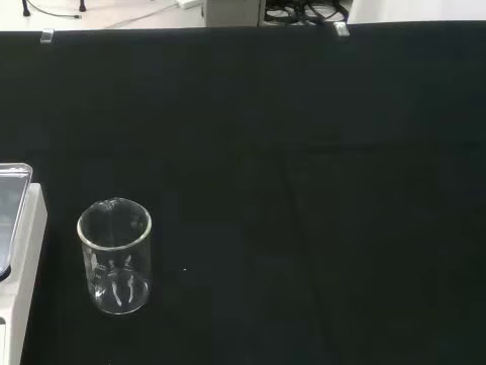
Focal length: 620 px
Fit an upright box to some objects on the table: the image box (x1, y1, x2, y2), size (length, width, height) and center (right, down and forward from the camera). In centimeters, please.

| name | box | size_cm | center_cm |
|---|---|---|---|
| clear glass beaker | [77, 198, 152, 314] | [6.7, 6.5, 9.6] | [-12.1, 7.3, 59.0] |

